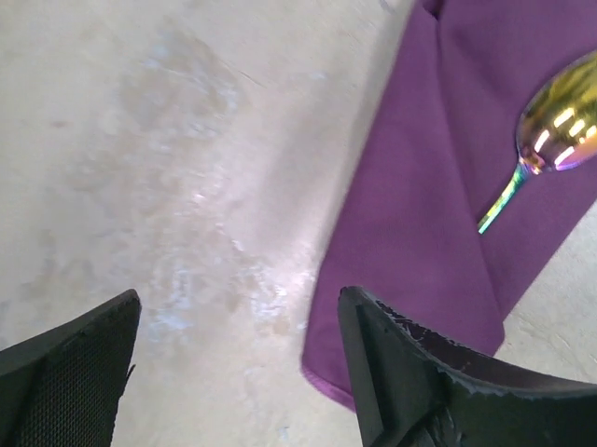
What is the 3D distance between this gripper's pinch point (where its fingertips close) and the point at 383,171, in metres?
0.11

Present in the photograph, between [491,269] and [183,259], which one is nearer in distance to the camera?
[491,269]

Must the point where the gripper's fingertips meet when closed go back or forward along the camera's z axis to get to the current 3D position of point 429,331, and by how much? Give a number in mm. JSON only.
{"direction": "back", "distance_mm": 41}

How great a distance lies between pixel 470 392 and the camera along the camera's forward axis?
0.07 m

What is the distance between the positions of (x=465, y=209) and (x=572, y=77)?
0.258ft

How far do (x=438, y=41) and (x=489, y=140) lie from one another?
0.06 m

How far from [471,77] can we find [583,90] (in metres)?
0.05

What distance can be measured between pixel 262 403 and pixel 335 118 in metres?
0.20

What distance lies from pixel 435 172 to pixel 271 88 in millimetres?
112

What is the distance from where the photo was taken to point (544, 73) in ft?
0.70

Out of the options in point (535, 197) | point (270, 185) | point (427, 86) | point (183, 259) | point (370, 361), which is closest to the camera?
point (370, 361)

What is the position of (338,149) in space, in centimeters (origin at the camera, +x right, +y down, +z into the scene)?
(2.4, -4.6, 25.0)

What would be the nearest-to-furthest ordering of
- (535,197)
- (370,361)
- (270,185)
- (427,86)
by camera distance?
(370,361) < (427,86) < (535,197) < (270,185)

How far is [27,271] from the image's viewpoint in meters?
0.31

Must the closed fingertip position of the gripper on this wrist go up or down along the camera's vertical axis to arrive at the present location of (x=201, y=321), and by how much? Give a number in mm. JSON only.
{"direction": "down", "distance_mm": 45}

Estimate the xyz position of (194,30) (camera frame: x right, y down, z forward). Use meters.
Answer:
(-0.067, -0.125, 0.254)

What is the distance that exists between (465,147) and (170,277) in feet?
0.69

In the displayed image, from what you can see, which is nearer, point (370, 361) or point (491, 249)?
point (370, 361)

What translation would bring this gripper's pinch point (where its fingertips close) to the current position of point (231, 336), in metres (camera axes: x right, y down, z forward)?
(-0.028, 0.055, 0.136)

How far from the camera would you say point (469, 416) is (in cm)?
6.7

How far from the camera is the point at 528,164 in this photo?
0.738 feet

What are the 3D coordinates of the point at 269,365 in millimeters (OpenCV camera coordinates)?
(-21, 100, 281)

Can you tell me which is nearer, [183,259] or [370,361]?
[370,361]

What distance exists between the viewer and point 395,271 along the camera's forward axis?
0.771 ft

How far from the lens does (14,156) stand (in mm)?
295

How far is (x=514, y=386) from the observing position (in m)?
0.07

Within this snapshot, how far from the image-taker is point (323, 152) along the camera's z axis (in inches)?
9.90
